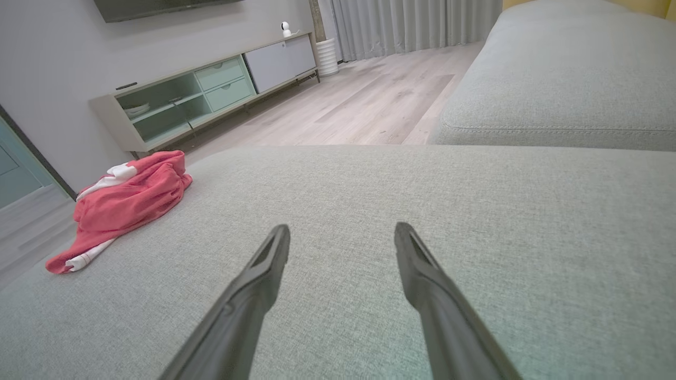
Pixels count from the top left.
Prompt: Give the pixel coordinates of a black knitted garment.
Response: Black knitted garment not found.

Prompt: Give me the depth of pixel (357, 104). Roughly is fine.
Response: 1862 millimetres.

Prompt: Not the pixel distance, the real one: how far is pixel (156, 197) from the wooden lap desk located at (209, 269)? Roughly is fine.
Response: No wooden lap desk visible.

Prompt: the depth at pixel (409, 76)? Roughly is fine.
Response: 2192 millimetres.

